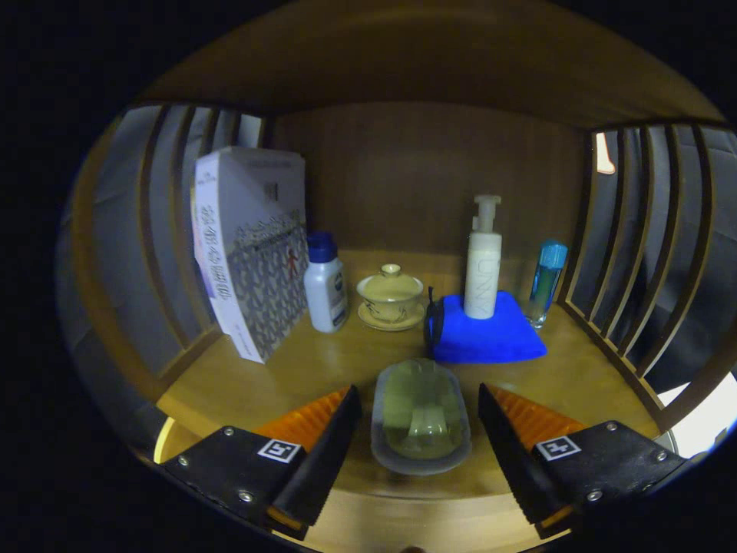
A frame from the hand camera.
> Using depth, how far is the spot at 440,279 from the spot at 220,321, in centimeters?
34 cm
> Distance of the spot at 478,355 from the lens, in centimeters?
24 cm
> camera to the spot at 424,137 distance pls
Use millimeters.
305 mm
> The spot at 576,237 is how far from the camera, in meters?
0.30 m
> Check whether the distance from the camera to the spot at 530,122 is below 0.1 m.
no
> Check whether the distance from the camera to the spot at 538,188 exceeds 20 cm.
yes
